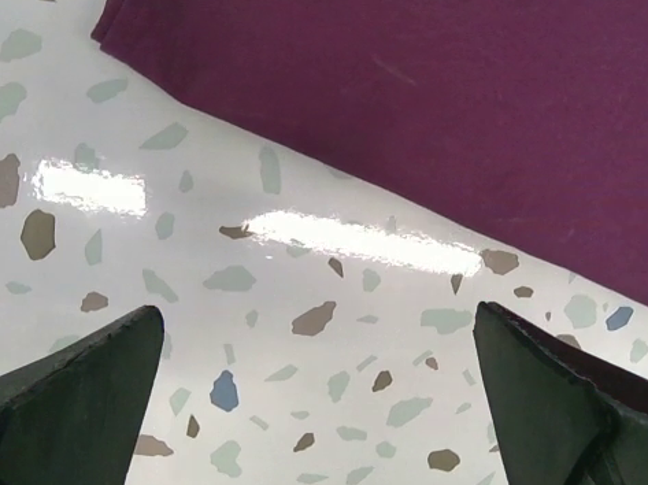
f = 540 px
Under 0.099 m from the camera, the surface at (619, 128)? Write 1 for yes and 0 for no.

0

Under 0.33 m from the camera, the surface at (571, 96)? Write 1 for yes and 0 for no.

1

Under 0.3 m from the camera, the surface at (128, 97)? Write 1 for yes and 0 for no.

1

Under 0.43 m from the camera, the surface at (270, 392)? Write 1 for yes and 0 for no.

1

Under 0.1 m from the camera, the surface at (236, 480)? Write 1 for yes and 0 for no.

0

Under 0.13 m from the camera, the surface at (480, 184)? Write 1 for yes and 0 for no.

0

